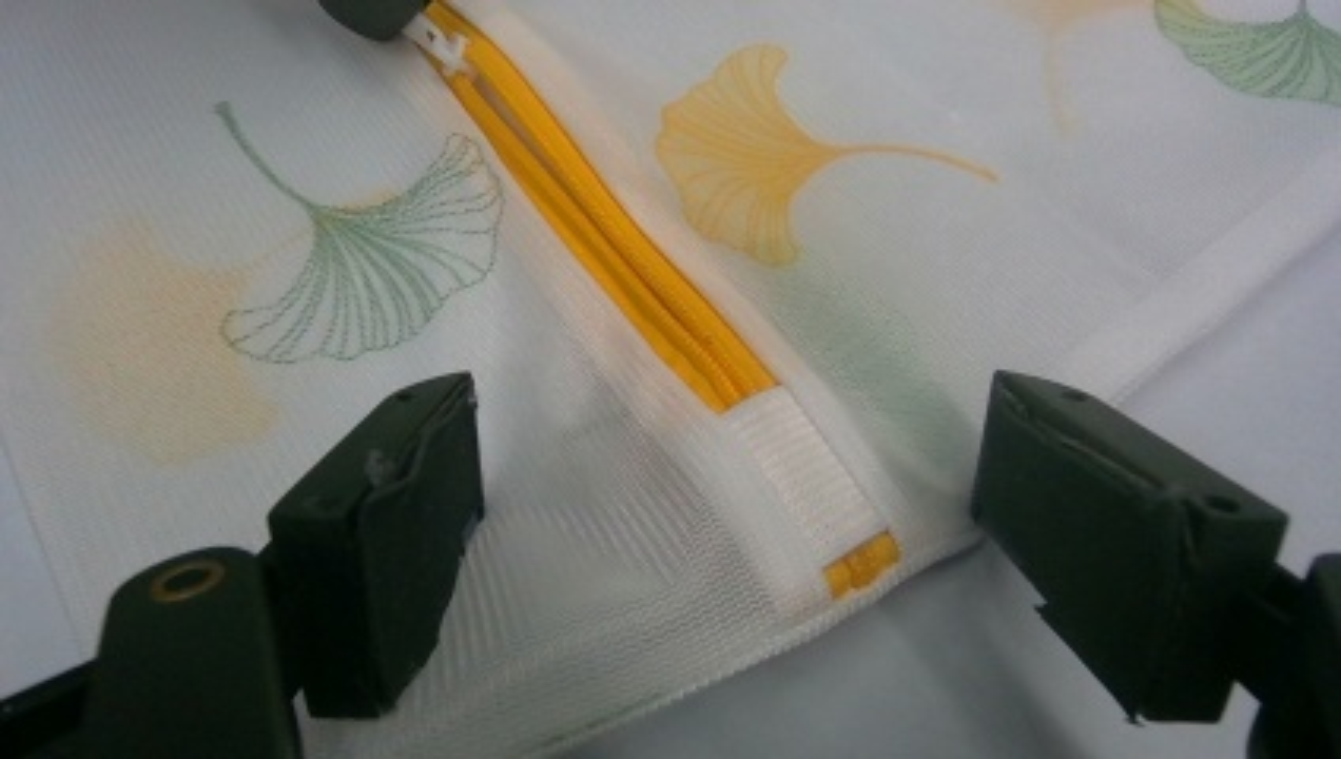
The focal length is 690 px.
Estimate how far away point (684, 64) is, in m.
0.141
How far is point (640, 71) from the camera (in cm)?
14.0
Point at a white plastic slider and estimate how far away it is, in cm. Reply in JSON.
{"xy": [444, 45], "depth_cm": 14.0}
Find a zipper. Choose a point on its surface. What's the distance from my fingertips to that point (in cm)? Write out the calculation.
Where the fingertips would meet: pixel (723, 419), depth ≈ 11.2 cm
Zipper: pixel (662, 305), depth ≈ 11.4 cm
Forward = object depth - fingertip depth = 11.4 - 11.2 = 0.2 cm
Right of the fingertips ≈ -1.0 cm
Down from the fingertips ≈ -1.9 cm
Distance = √(forward² + right² + down²) = √(0.2² + (-1.0)² + (-1.9)²) = 2.2 cm
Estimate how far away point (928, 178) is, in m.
0.130
